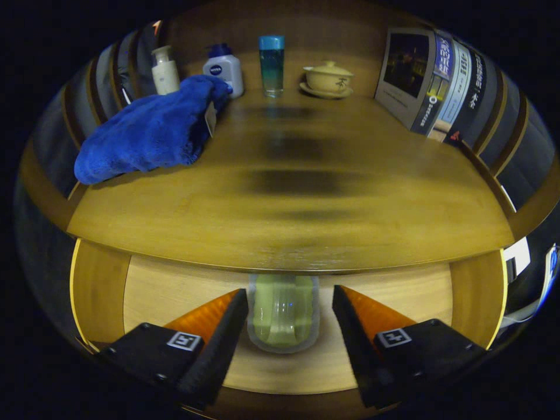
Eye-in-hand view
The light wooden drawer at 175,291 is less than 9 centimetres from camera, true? no
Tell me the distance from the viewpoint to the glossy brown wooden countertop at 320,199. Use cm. around 12.9 centimetres
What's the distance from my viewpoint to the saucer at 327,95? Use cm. around 24.7 centimetres
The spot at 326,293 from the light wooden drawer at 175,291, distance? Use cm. around 19.3 centimetres
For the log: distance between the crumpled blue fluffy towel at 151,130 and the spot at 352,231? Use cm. around 17.0 centimetres
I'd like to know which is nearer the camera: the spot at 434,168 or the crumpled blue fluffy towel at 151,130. the crumpled blue fluffy towel at 151,130
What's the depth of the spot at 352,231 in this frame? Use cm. around 11.3 centimetres
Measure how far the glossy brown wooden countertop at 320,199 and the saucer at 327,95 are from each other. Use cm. around 24.0 centimetres
